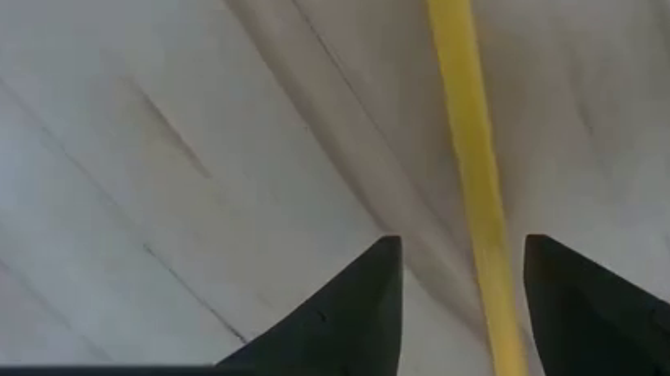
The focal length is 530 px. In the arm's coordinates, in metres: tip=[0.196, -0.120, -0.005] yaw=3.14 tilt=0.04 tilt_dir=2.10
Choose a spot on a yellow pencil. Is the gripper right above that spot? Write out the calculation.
Yellow pencil: at (449, 5)
Spot straight below the gripper: (457, 221)
Error right in the image ~ -0.004 m
Error up in the image ~ 0.049 m
Image right, in the arm's axes = (cos(yaw), sin(yaw)) = (cos(3.14), sin(3.14)) = (-1.000, 0.002)
Image up, in the arm's axes = (-sin(yaw), cos(yaw)) = (-0.002, -1.000)
Move = error right * image right + error up * image up = -0.004 * (-1.000, 0.002) + 0.049 * (-0.002, -1.000) = (0.004, -0.049) m
Target = tip + move = (0.196, -0.120) + (0.004, -0.049) = (0.200, -0.169) m
Distance to move = sqrt(0.004**2 + (-0.049)**2) = 0.049 m
Lined up (within 0.02 m)? 0.049 >= 0.02, so no
